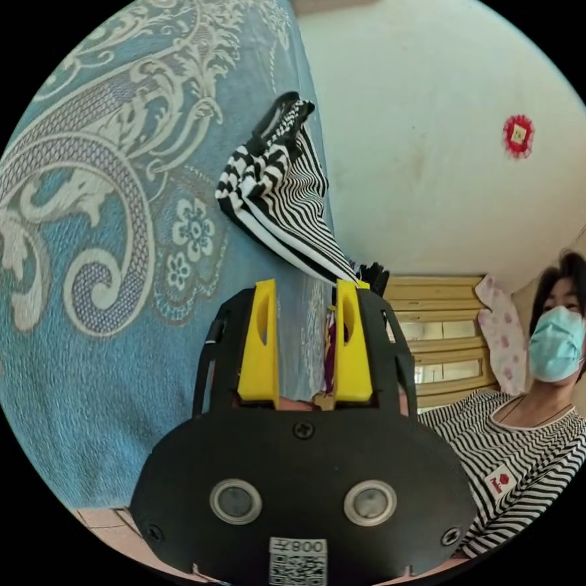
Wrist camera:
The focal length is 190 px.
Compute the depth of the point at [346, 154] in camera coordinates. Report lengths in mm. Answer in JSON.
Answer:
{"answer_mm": 741}
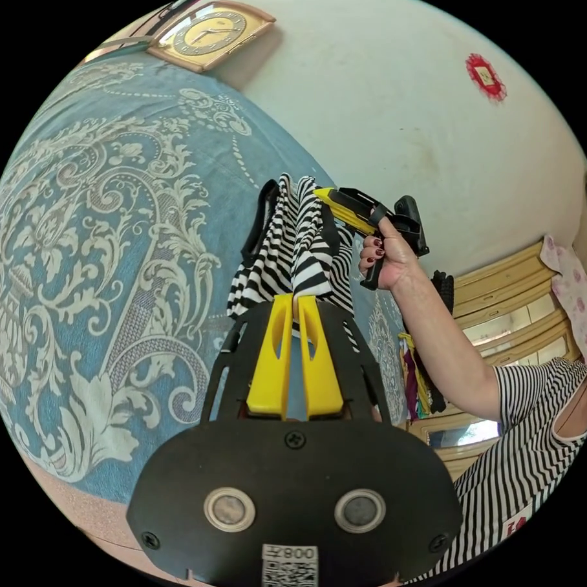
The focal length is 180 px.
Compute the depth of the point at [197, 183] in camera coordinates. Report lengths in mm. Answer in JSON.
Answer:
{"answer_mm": 212}
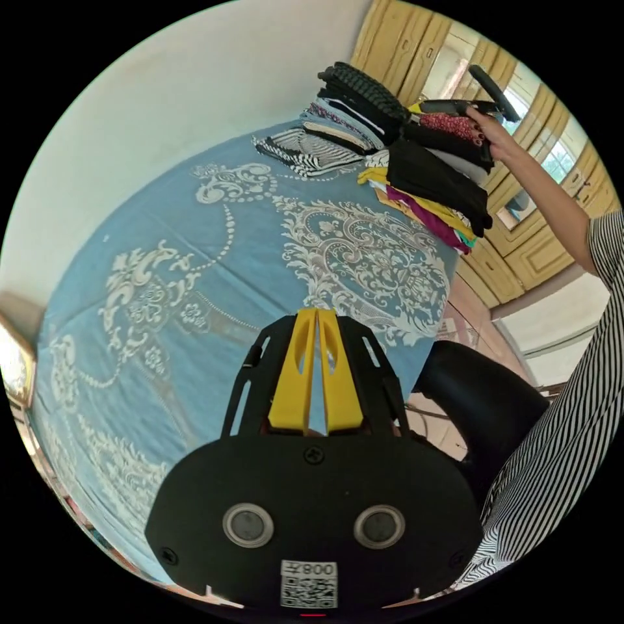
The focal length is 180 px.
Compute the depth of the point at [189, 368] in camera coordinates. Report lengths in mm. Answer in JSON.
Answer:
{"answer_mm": 265}
